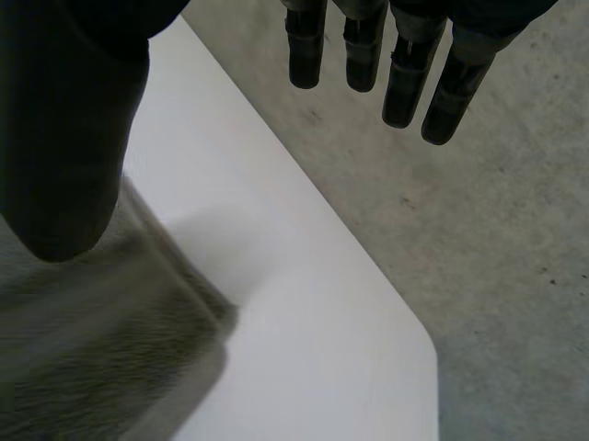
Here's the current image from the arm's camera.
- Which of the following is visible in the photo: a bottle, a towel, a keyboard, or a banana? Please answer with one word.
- Towel
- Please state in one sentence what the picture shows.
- The picture shows a black robotic hand above a white surface on which a greyish-brown, towel-like cloth is lying, with a grey floor beyond.
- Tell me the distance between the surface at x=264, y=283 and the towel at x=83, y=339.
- about 0.181 m
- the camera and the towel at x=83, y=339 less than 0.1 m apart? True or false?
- false
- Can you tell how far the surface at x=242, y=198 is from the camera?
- about 0.431 m
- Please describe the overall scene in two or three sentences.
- A greyish-brown, towel-like cloth lies on a smooth white surface with a rounded corner. Beyond the edge of that surface is a grey, concrete-like floor with a few dark marks. The black fingers of a robotic hand extend into view from the top and the upper left.
